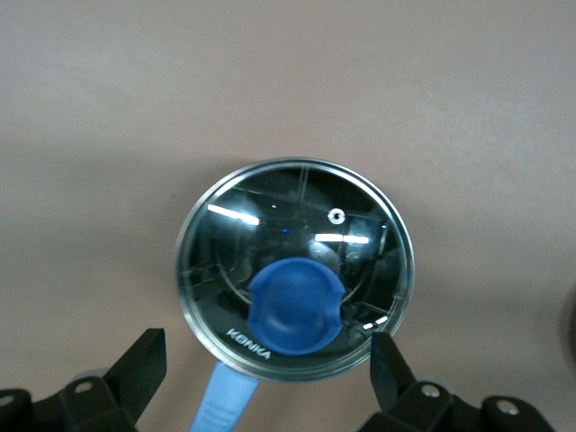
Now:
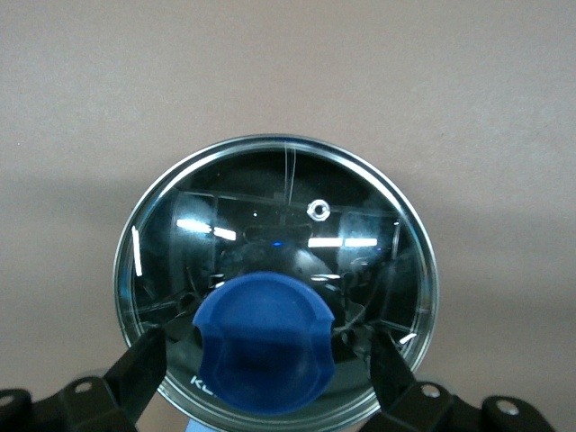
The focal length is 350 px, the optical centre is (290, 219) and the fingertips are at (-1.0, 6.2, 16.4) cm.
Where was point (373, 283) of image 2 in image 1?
[361, 272]
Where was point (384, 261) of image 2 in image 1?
[373, 256]
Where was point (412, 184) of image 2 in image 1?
[401, 197]
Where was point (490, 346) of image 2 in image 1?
[446, 328]
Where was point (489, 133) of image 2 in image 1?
[464, 163]
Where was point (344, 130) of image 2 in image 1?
[352, 149]
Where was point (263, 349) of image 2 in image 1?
[295, 310]
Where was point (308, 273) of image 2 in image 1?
[324, 260]
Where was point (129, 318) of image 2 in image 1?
[182, 277]
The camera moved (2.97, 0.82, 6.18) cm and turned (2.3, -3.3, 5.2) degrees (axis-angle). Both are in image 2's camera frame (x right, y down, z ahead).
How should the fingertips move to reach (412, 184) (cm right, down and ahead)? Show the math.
Same point in image 1: (401, 197)
Lens distortion: small
Without the rotation = (401, 197) rotated by (-2.3, 3.3, -5.2) degrees = (421, 200)
Parallax in y = 200 − 184 = 16 px
Pixels from centre = 200 − 219 = -19 px
Depth = (focal length × move down − pixels from centre × move ahead) / parallax = (350 × 0.82 − (-19) × 6.18) / 16 = (287 − (-117.42)) / 16 = 404.42 / 16 = 25.3 cm
Right of the camera = (x − centre x) × depth / focal length = (412 − 290) × 25.3 / 350 = 8.8 cm
Down from the camera = (y − centre y) × depth / focal length = (184 − 219) × 25.3 / 350 = -2.5 cm
Offset = (right, down, depth) − fingertips = (8.8, -2.5, 25.3) − (-1.0, 6.2, 16.4) = (9.8, -8.7, 8.9) cm
Is that point where the fingertips would close? no
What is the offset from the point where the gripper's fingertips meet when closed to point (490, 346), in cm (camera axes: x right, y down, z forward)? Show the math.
Same point in image 1: (446, 328)
Lens distortion: small
Without the rotation = (446, 328) rotated by (-2.3, 3.3, -5.2) degrees = (483, 331)
Parallax in y = 331 − 346 = -15 px
Pixels from centre = 331 − 219 = 112 px
Depth = (focal length × move down − pixels from centre × move ahead) / parallax = (350 × 0.82 − 112 × 6.18) / (-15) = (287 − 692.16) / (-15) = -405.16 / (-15) = 27.0 cm
Right of the camera ≈ 15.6 cm
Down from the camera ≈ 9.9 cm
Offset = (right, down, depth) − fingertips = (15.6, 9.9, 27.0) − (-1.0, 6.2, 16.4) = (16.6, 3.7, 10.6) cm
Is that point where the fingertips would close? no
